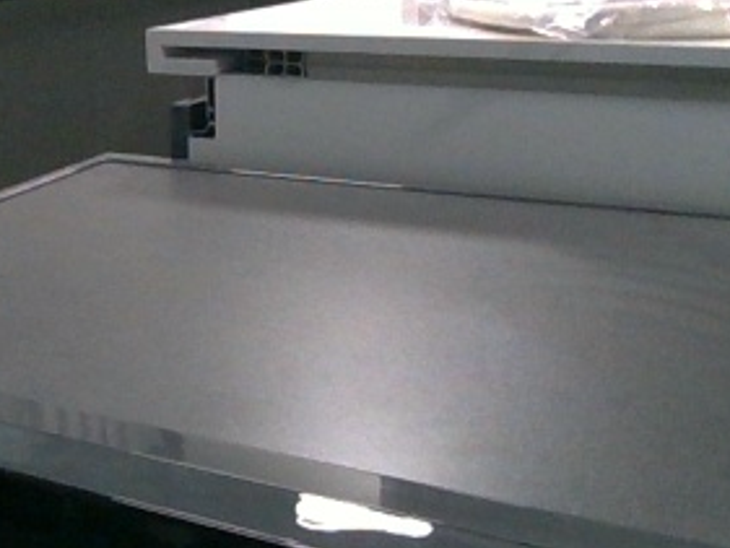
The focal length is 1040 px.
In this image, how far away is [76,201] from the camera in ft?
2.44

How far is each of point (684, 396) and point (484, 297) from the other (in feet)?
0.47

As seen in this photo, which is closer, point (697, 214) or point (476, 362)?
point (476, 362)

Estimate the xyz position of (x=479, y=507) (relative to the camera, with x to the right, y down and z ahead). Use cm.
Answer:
(3.7, 7.7, 36.0)

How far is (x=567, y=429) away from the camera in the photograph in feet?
1.42

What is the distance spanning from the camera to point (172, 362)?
0.48 meters

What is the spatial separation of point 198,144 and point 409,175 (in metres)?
0.18

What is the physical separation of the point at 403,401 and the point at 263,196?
1.143ft

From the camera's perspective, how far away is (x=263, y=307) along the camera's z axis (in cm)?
55.5

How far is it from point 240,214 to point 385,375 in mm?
278

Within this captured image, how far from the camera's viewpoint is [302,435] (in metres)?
0.42

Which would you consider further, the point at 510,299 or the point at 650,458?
the point at 510,299

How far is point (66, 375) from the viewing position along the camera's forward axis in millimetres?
458

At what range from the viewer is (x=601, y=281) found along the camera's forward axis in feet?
2.00

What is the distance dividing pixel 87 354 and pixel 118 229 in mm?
212

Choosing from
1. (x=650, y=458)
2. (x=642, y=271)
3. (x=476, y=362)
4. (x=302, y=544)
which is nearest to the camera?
(x=302, y=544)

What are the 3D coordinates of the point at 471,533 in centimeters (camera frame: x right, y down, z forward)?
(3.2, 8.1, 34.1)

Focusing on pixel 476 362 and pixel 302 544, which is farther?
pixel 476 362

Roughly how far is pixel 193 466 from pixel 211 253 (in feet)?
0.93

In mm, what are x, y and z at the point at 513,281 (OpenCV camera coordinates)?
(82, 3, 608)

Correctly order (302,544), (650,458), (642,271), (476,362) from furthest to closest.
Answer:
(642,271)
(476,362)
(650,458)
(302,544)

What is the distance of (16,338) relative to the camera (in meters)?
0.50

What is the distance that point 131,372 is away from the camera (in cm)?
46.3
